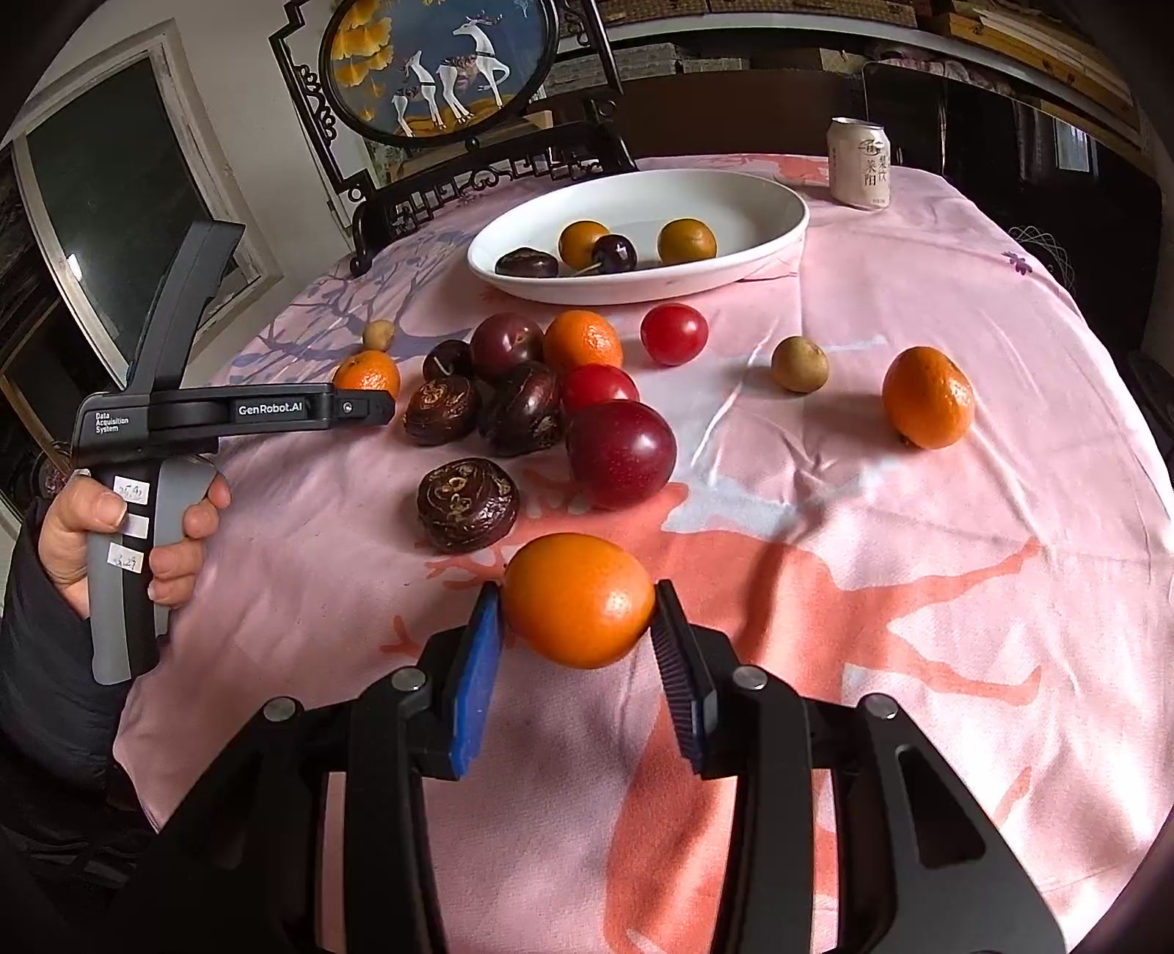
ok so the smooth orange fruit located at <578, 599> and the white oval dish, which one is further away from the camera in this shot
Answer: The white oval dish is deeper.
Tell me if the smooth orange fruit located at <578, 599> is wider than 9 cm. True or false?
Answer: false
Please report the distance between the lens and the small brown fruit located at <800, 364>. (Unit: cm)
Answer: About 16.9 cm.
Can you see whether the drink can or the tangerine is farther from the camera?
Answer: It's the drink can.
